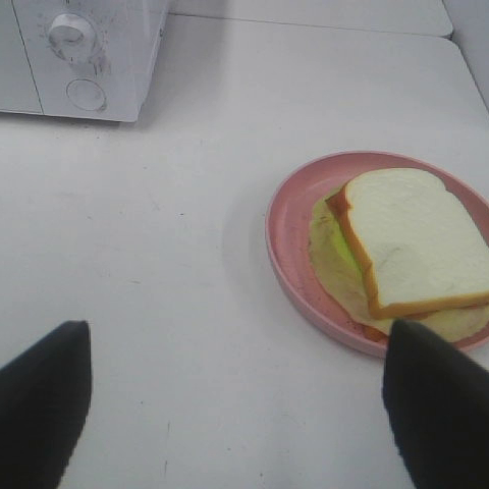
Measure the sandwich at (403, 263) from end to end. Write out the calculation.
True span: about 14.8 cm
Edges: (349, 182), (456, 341)
Span in the image = sqrt((456 - 349)^2 + (341 - 182)^2) = 192 px
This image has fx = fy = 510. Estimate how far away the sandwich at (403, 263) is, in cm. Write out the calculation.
Distance = focal length * true span / span in the image = 510 * 14.8 / 192 = 39.3 cm
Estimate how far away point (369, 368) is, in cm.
37.9
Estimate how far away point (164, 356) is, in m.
0.37
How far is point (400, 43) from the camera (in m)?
0.68
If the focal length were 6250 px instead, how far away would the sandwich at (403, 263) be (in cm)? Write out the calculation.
Distance = focal length * true span / span in the image = 6250 * 14.8 / 192 = 481.8 cm
